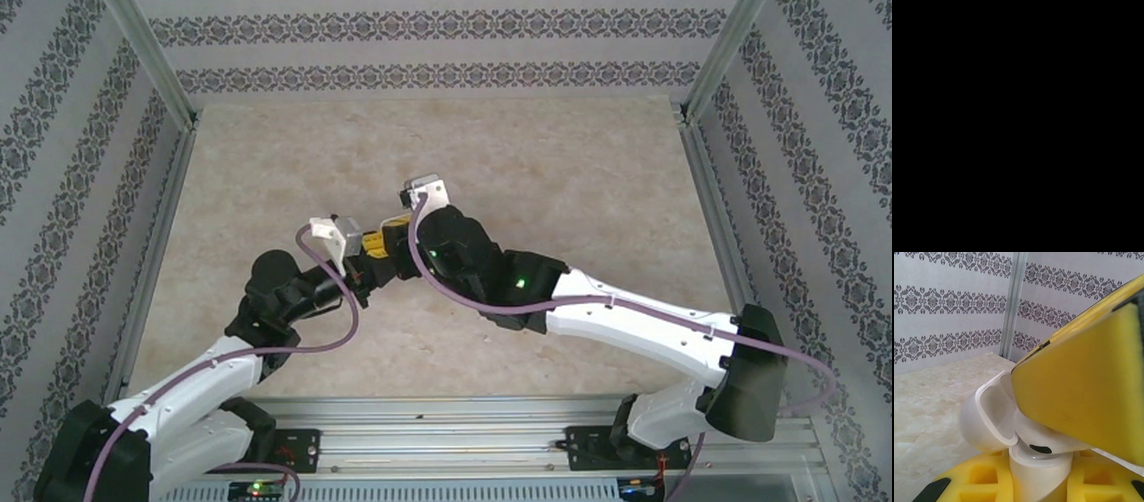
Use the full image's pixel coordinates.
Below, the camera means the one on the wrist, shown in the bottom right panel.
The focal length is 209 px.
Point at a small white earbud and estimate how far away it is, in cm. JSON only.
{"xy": [1041, 447], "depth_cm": 6.5}
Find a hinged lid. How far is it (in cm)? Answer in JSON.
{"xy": [986, 417], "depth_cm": 6.0}
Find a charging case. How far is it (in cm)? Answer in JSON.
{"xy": [1034, 469], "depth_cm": 6.0}
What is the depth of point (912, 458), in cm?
35.5
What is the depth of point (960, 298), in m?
0.658
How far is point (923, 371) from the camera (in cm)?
62.8
